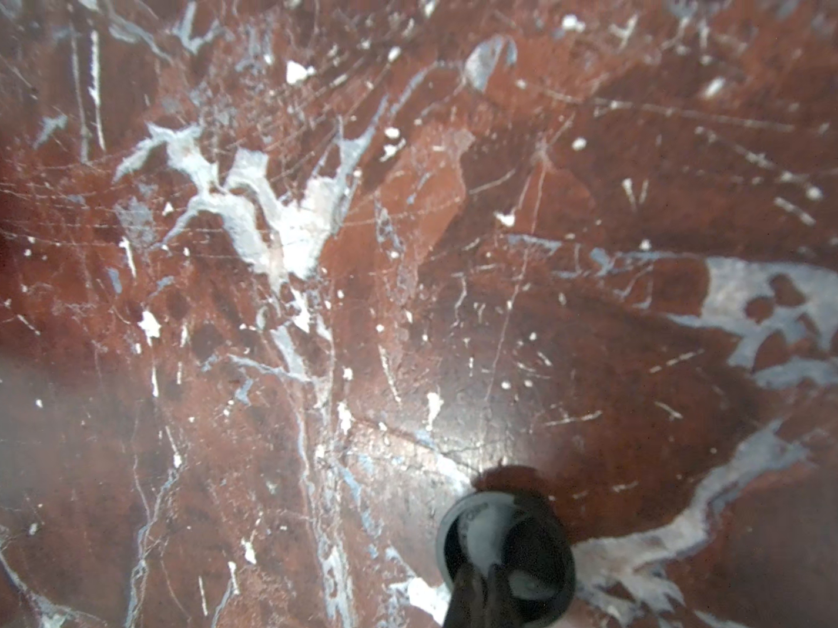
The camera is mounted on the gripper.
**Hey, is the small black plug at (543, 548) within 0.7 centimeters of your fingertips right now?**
No.

